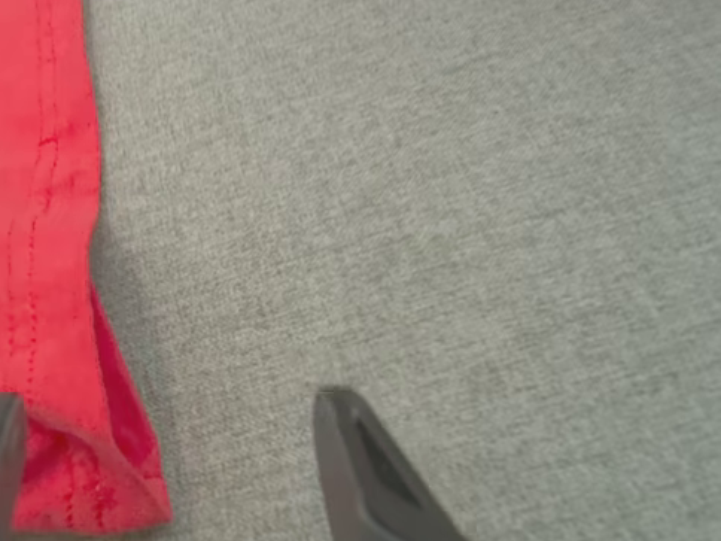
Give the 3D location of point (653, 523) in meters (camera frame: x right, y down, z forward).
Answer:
(0.042, 0.038, 0.120)

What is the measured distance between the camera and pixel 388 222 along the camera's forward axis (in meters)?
0.16

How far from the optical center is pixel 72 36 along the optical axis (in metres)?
0.21

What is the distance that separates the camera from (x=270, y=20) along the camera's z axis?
208 mm

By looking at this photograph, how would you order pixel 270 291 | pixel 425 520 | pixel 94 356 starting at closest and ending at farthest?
pixel 425 520 < pixel 94 356 < pixel 270 291

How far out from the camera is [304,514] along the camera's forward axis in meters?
0.12

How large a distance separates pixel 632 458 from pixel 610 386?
1.2cm

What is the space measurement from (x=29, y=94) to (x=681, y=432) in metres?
0.17

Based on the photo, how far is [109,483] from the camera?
11.9 cm

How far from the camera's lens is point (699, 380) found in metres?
0.13

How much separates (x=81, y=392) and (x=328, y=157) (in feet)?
0.26

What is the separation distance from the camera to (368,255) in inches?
6.01

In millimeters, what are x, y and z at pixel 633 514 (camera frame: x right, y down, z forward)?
(40, 37, 121)

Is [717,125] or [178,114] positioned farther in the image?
[178,114]

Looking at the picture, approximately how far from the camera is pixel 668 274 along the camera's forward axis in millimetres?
146

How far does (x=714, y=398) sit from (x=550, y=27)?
0.312 feet

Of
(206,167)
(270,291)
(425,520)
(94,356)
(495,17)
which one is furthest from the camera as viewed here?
(495,17)

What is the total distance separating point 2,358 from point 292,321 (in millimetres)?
58

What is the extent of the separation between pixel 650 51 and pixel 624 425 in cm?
8.8

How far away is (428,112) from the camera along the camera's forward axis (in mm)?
176

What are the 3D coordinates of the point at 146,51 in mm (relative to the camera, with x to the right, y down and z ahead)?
(-60, -63, 209)

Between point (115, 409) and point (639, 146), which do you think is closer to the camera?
point (115, 409)
